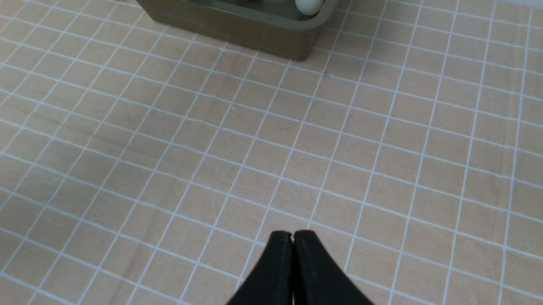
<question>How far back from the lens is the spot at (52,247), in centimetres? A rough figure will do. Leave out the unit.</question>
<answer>41</answer>
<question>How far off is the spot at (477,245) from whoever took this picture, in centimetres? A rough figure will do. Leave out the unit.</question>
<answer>39</answer>
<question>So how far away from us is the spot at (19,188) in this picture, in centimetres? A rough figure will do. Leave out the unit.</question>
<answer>45</answer>
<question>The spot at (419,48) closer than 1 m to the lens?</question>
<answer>yes</answer>
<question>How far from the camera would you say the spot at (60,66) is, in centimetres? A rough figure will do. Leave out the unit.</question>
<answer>53</answer>
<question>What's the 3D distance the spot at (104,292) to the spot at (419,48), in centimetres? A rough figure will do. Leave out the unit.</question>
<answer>47</answer>
